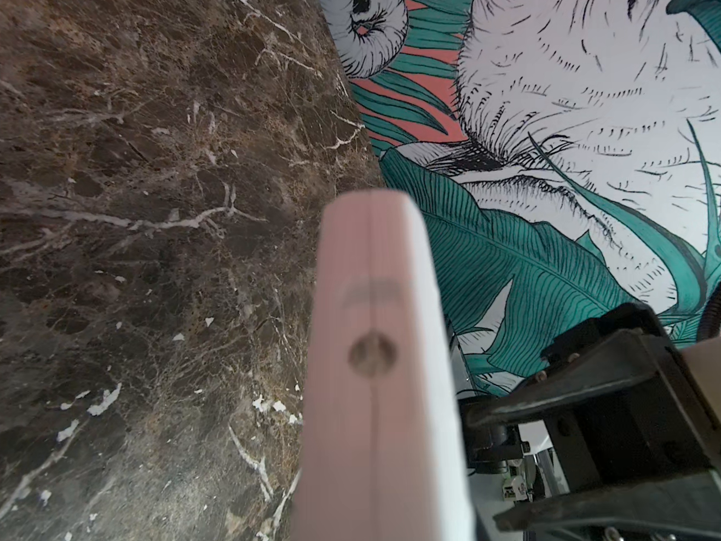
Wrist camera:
[INFO] far object the spot at x=156, y=515 vs the spot at x=457, y=161: the spot at x=457, y=161
[INFO] depth reading for the spot at x=600, y=196: 619 mm
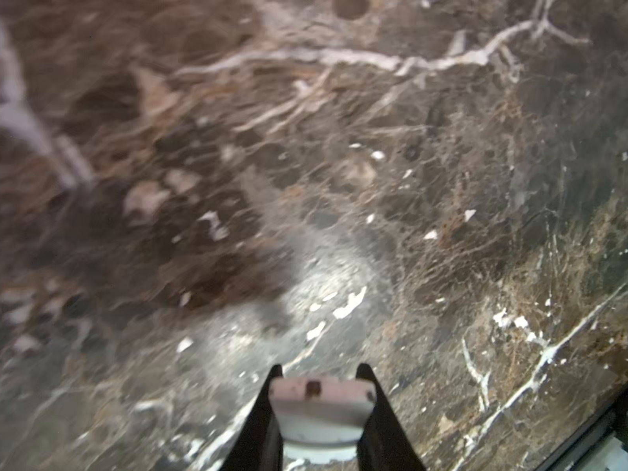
[INFO] far object the spot at x=358, y=285 vs the spot at x=318, y=134: the spot at x=358, y=285
[INFO] depth reading for the spot at x=526, y=342: 198 mm
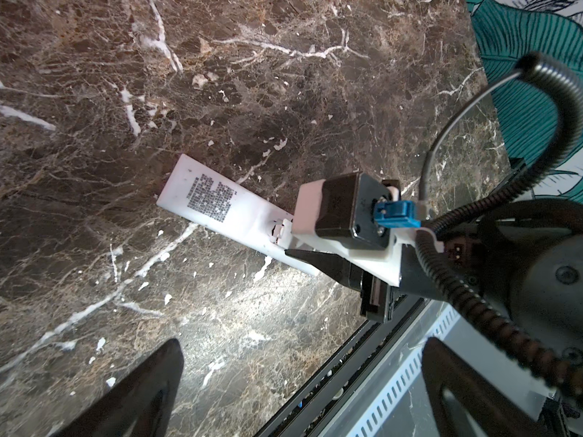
[INFO] far object the spot at x=390, y=103 vs the spot at x=18, y=407: the spot at x=390, y=103
[INFO] depth reading for the spot at x=25, y=359: 188 mm
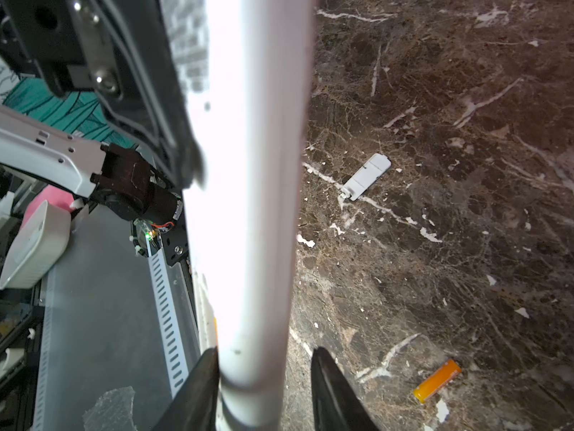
[INFO] far object the spot at x=337, y=55 vs the spot at x=538, y=397: the spot at x=337, y=55
[INFO] depth reading for the spot at x=419, y=246: 261 mm
